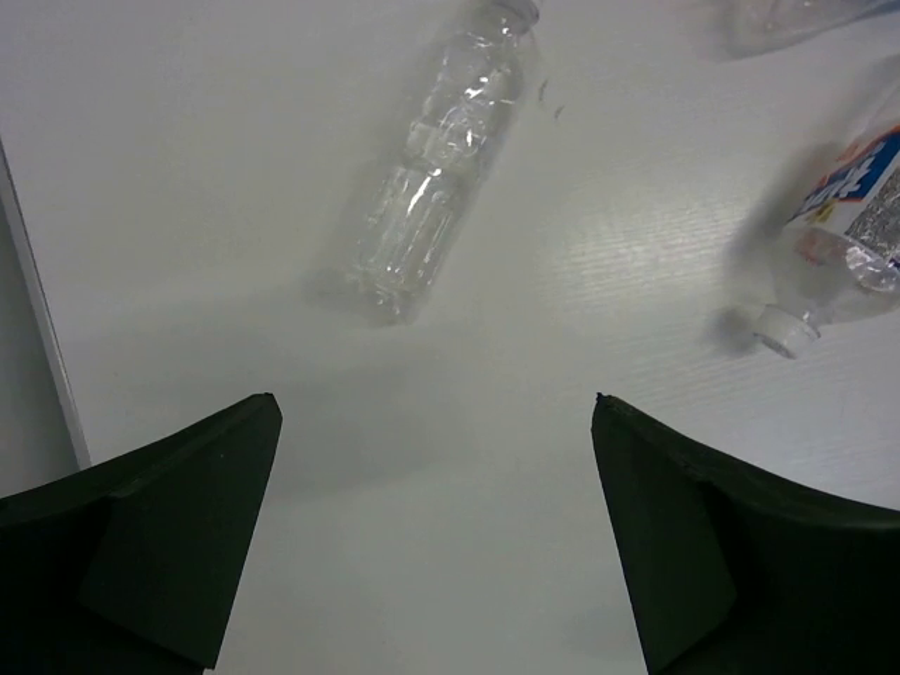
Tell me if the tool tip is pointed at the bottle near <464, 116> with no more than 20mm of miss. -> nope
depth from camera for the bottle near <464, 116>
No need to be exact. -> 342mm
